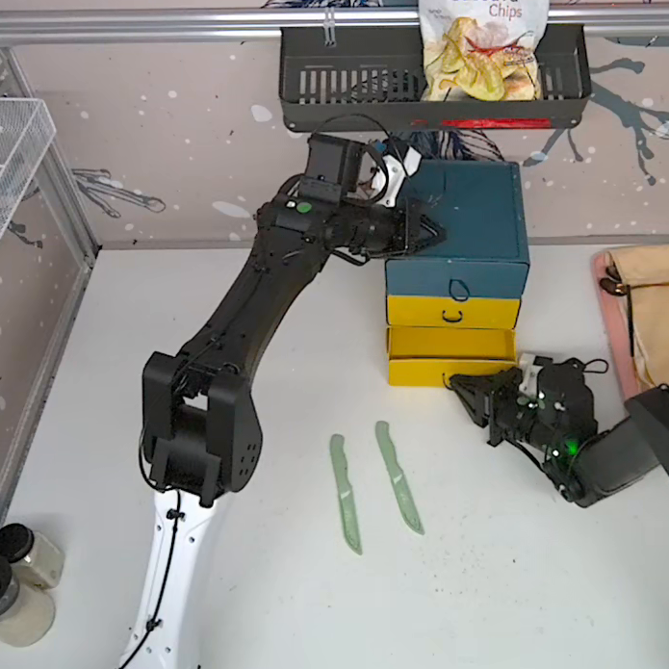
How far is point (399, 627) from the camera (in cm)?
82.5
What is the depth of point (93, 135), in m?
1.117
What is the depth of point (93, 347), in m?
1.099
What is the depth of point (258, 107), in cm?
108.7
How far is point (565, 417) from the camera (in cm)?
81.9
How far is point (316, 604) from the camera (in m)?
0.845
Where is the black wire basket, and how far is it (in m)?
(333, 77), 0.958 m
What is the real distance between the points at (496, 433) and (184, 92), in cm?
68.7
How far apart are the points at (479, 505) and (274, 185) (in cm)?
63.0
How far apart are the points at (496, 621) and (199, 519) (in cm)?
40.6
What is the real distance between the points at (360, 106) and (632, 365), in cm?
57.1
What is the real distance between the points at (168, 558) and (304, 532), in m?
0.291
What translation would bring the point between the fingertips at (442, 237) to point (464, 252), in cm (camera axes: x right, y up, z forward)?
2.7, -2.2, -2.0
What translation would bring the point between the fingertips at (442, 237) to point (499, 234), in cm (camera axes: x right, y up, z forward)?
7.6, 0.4, 0.3
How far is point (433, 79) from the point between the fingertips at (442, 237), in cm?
20.3
